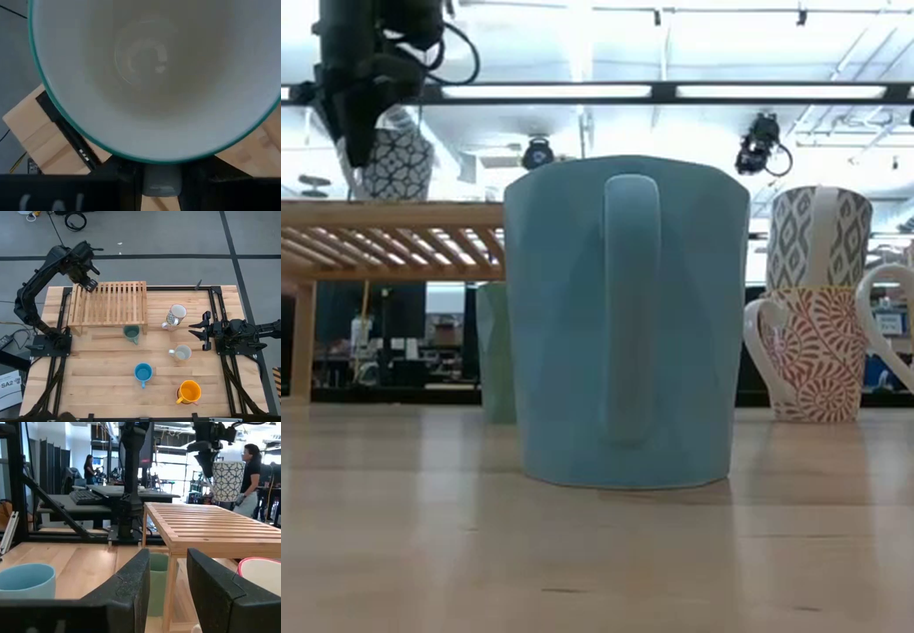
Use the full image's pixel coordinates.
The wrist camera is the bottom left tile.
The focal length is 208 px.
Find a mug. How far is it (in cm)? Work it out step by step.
Position in the image: (227, 480)
Opposite edges: (225, 461), (225, 501)
Size in the image = 501 − 461 = 40 px
True size ≈ 11.0 cm
Depth = focal length × true size / size in the image = 208 × 11.0 / 40 = 57.2 cm
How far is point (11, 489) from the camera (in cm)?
66.4
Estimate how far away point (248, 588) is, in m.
0.065
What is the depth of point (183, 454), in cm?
440.7
